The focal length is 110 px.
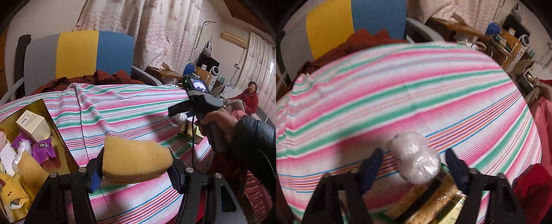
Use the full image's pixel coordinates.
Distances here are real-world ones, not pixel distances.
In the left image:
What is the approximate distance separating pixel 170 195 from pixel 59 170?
0.22 m

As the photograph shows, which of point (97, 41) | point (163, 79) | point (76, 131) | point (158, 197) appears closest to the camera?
point (158, 197)

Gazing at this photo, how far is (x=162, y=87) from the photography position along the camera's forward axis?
62.0 cm

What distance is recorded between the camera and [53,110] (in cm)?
27.5

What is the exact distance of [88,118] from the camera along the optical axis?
0.904 feet

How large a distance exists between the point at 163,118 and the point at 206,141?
18.2 cm

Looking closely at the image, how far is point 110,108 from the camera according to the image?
1.133 feet

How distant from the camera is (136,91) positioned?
1.616 feet

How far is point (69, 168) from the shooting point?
0.530 ft

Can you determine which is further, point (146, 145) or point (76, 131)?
point (76, 131)

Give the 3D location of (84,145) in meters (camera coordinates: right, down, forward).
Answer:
(-0.111, 0.056, 0.209)

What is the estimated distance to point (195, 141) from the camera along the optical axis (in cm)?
29.3

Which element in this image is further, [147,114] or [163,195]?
[147,114]

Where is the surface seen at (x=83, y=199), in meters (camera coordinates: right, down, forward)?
(-0.030, 0.046, 0.043)

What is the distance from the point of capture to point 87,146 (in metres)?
0.21

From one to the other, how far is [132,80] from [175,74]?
887 millimetres

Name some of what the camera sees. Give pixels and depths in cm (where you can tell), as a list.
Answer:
- cream carton [33, 126]
- yellow wedge-shaped foam sponge [136, 159]: 9.0 cm
- striped cloth-covered counter [120, 107]: 36.4 cm
- gold-walled box [50, 124]
- yellow cloth [13, 191]

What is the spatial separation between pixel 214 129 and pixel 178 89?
565mm
